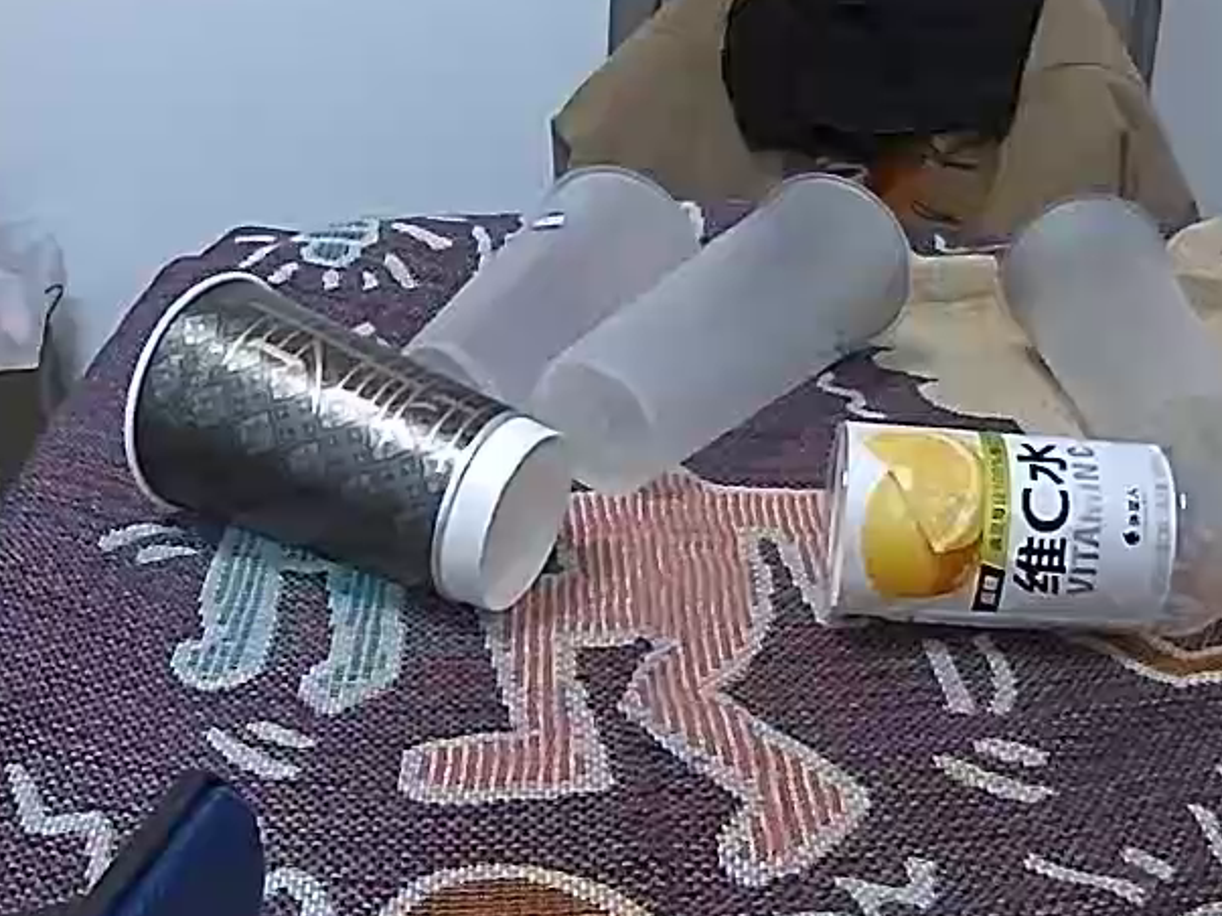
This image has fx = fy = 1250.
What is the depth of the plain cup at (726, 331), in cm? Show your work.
Real size ≈ 6.7 cm
Edges: (678, 268), (777, 397)
Size in pixels = √((777 − 678)² + (397 − 268)²) = 163 px
Depth = focal length × real size / size in pixels = 1250 × 6.7 / 163 = 51.4 cm
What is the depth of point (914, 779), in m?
0.331
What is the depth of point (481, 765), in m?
0.325
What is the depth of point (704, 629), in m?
0.392
